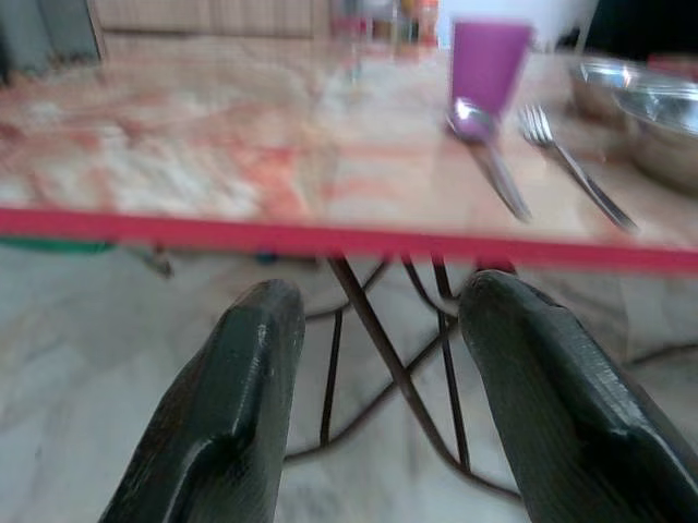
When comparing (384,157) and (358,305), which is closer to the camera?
(384,157)

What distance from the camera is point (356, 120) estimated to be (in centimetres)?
41.7

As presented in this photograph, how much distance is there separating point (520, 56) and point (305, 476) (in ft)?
2.752

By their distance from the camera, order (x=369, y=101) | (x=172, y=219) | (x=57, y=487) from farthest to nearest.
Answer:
(x=57, y=487) > (x=369, y=101) > (x=172, y=219)

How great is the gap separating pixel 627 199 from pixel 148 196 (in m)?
0.304

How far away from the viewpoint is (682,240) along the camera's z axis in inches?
9.84

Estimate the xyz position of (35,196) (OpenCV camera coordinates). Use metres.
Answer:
(-0.187, -0.038, 0.257)

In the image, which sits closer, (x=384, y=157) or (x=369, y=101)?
(x=384, y=157)

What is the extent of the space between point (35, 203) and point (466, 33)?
36.3 centimetres

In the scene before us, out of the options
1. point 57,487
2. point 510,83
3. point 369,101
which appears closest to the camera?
point 510,83

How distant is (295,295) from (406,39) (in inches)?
54.08

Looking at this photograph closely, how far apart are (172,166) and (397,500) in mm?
803

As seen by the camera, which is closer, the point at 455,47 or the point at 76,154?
the point at 76,154

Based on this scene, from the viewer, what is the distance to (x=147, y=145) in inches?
13.22

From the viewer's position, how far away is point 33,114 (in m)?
0.391

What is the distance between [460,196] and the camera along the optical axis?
0.283 meters

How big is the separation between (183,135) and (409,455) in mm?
830

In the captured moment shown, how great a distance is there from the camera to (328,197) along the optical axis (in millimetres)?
272

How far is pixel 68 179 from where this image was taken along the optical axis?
0.279 meters

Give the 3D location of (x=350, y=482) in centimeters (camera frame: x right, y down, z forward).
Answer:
(-0.7, 44.6, 89.3)

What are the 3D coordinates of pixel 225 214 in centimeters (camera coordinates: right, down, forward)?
(-7.2, -2.7, 24.8)

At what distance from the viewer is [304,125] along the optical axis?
0.397 metres

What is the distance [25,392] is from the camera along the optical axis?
103.4cm
